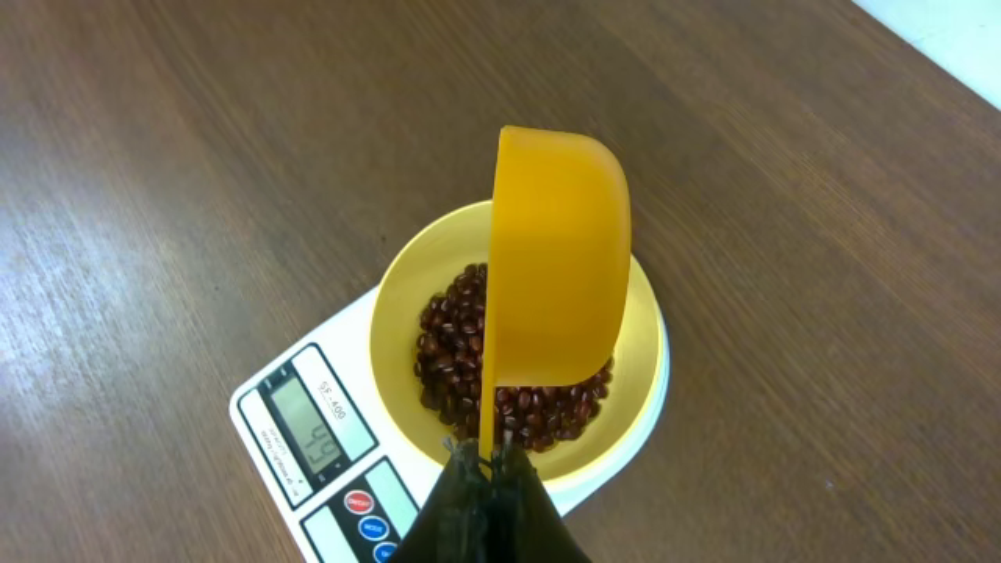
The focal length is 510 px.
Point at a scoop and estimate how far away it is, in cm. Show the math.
Position in the image: (557, 276)
Endpoints: (486, 291), (624, 299)
Size in pixels = sqrt((624 - 486)^2 + (299 - 291)^2) = 138 px
Actual size ≈ 2.9 cm
Depth = focal length * actual size / size in pixels = 510 * 2.9 / 138 = 10.7 cm
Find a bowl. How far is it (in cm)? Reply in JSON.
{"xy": [449, 244], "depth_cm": 23.6}
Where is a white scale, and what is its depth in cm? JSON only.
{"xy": [349, 477], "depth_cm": 25.4}
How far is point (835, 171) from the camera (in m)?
0.32
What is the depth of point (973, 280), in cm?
28.8
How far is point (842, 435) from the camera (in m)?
0.27
